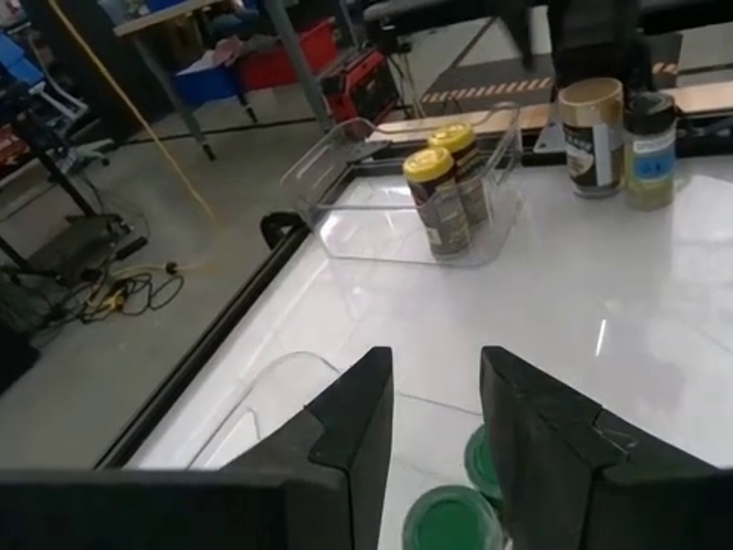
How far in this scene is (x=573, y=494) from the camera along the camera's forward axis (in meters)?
0.06

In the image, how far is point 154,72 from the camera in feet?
11.56

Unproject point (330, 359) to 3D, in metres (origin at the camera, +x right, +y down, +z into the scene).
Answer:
(-0.035, 0.083, 0.489)

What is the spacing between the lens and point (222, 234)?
2806mm

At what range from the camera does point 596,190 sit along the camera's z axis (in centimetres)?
52.3

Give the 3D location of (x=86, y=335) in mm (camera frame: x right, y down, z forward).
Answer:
(-1340, 290, 2426)

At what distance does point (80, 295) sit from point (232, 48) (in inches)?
79.75

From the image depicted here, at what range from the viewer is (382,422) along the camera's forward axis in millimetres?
83

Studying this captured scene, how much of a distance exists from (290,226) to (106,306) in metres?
2.27

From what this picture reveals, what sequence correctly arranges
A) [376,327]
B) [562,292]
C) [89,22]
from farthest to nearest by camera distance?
[89,22]
[376,327]
[562,292]

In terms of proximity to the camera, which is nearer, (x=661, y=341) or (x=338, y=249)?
(x=661, y=341)

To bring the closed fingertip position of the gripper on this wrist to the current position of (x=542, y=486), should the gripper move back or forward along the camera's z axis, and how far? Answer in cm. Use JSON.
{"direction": "back", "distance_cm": 3.8}

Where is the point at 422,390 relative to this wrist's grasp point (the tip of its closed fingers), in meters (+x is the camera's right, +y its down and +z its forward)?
(0.032, 0.078, 0.311)

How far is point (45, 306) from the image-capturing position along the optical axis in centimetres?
274.3

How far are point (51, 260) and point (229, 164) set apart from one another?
1294 mm

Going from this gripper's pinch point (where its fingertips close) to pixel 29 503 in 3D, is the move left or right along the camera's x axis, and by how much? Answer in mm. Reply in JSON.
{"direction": "left", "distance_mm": 40}

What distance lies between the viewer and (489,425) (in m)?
0.10

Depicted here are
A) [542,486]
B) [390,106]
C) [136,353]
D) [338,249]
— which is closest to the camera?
[542,486]

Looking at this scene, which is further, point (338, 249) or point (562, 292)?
point (338, 249)

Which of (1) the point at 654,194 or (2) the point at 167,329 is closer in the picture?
(1) the point at 654,194

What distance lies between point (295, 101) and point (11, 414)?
3.00m

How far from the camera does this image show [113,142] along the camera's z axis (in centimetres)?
470.7

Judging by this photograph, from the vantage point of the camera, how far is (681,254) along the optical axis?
1.407ft

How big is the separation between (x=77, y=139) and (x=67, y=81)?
473 millimetres

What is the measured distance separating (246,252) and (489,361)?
2539 mm

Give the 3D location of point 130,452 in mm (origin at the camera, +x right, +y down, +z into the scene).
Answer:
(-228, 172, 487)

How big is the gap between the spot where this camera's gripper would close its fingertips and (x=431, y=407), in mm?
311
